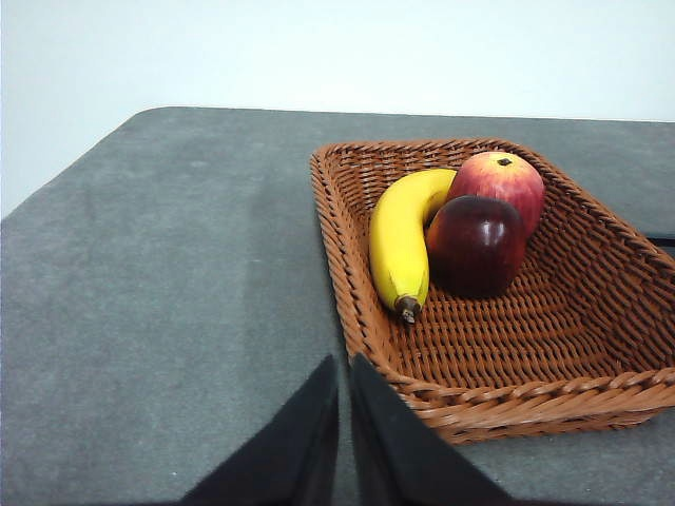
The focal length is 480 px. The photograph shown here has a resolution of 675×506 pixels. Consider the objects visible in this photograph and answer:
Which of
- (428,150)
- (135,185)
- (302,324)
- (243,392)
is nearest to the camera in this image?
(243,392)

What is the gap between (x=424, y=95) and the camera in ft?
2.429

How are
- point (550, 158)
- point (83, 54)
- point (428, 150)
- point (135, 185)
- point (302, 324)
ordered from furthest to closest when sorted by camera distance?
point (83, 54) → point (550, 158) → point (135, 185) → point (428, 150) → point (302, 324)

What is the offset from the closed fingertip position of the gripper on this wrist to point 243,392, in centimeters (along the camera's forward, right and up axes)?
(14.9, -5.9, -4.9)

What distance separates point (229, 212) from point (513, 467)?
1.069ft

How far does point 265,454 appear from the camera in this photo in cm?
7.8

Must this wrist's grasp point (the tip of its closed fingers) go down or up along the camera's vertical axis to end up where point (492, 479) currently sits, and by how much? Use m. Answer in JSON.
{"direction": "down", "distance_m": 0.079}

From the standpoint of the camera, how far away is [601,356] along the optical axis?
0.966 ft

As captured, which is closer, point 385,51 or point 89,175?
point 89,175

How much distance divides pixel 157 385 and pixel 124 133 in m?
0.479

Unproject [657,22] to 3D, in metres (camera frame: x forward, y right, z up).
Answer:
(0.678, 0.443, 0.328)

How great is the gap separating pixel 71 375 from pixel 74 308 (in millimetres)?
67

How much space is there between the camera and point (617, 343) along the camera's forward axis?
0.293 m

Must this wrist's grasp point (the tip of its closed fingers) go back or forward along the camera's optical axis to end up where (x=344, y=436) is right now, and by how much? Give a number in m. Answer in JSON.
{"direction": "forward", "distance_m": 0.125}

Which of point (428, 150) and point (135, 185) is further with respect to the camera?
point (135, 185)

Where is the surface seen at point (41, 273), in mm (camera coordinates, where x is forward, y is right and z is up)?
(364, -230, -15)

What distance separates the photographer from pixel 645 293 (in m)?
0.283

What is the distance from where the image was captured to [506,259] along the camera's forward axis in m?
0.309

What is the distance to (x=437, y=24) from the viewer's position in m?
0.683

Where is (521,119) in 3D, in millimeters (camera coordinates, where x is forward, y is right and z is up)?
(738, 270, 206)

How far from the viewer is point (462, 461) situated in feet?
0.249

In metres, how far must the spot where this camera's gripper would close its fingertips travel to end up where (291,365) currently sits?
0.175

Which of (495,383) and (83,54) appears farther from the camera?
(83,54)

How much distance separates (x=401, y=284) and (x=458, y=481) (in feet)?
0.721

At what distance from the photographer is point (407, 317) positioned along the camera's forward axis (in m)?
0.278

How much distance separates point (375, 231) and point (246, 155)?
0.973ft

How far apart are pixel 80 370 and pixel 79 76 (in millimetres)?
581
